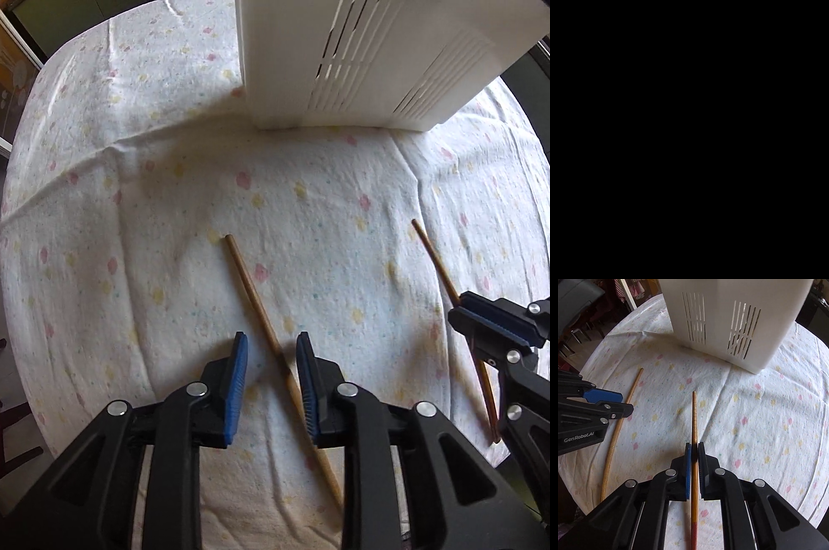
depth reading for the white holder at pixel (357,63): 81 millimetres
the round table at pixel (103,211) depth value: 125 millimetres
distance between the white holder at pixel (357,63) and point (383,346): 143 millimetres
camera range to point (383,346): 132 millimetres
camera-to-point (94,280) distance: 123 millimetres
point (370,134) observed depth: 140 millimetres
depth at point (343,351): 130 millimetres
